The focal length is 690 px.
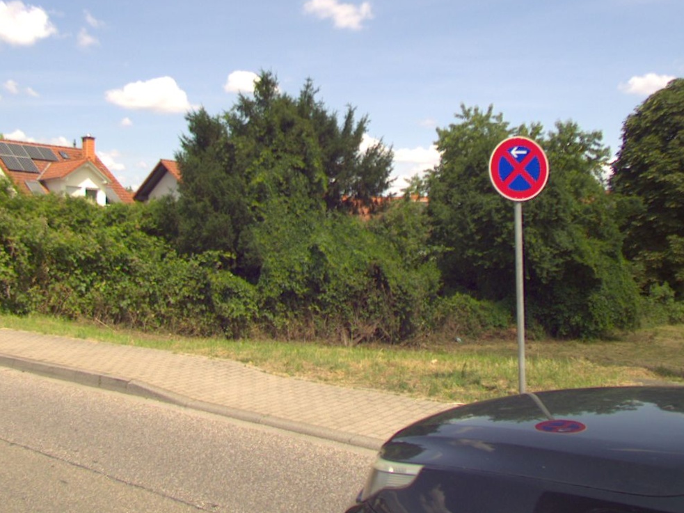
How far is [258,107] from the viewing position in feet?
70.0

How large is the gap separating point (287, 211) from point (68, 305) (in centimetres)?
719

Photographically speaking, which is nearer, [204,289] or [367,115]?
[204,289]

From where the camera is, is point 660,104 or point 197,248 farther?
point 660,104

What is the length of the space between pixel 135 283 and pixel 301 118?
25.4 feet

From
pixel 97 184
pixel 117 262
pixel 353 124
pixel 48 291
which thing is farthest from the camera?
pixel 97 184

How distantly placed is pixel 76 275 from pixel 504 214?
49.2ft

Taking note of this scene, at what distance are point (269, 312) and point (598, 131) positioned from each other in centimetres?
1953

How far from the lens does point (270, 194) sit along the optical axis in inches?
797

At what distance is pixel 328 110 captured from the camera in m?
23.4

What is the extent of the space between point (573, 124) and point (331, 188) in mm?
14209

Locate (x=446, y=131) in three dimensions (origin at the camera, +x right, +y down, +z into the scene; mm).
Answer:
(4617, -5427, 31441)

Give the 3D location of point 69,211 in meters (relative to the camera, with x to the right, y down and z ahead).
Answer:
(-8.43, -1.34, 20.90)

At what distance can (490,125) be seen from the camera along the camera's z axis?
3134 centimetres

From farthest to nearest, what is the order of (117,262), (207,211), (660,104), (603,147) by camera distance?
(660,104)
(603,147)
(207,211)
(117,262)

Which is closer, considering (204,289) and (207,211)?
(204,289)

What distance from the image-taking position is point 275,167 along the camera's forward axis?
67.9 feet

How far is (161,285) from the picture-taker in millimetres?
17647

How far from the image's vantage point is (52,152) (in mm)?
44743

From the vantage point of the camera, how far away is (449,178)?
2885 centimetres

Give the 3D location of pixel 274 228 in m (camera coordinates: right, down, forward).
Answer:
(-1.97, -0.78, 19.82)

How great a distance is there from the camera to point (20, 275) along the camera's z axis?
15.2 meters

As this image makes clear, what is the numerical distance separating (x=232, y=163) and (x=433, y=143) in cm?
1347
